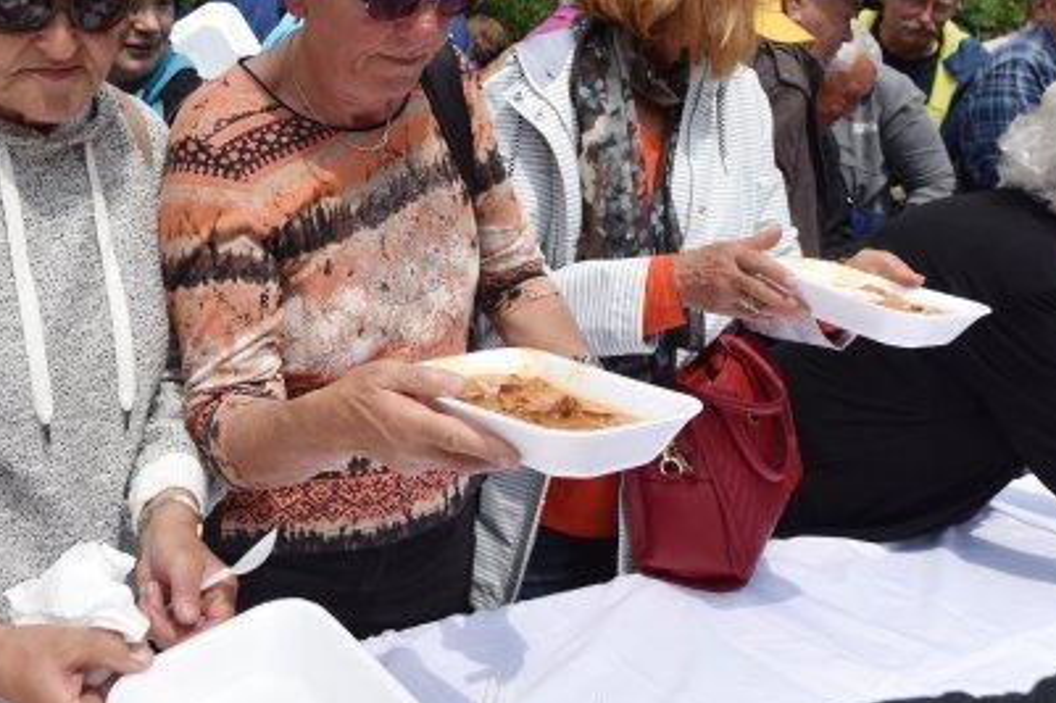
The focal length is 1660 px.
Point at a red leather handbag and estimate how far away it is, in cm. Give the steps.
Pixel: (717, 472)
Edges: (683, 583), (759, 340)
Span in pixels = √((759 − 683)² + (583 − 340)²) = 255 px
Real span ≈ 27.3 cm
Depth = focal length × real span ÷ span in pixels = 1660 × 27.3 ÷ 255 = 177.7 cm
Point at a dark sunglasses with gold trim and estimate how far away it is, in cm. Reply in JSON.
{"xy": [51, 3], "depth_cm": 129.6}
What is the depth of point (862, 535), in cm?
199.7
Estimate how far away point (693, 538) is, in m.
1.778
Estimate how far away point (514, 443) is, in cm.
128.5
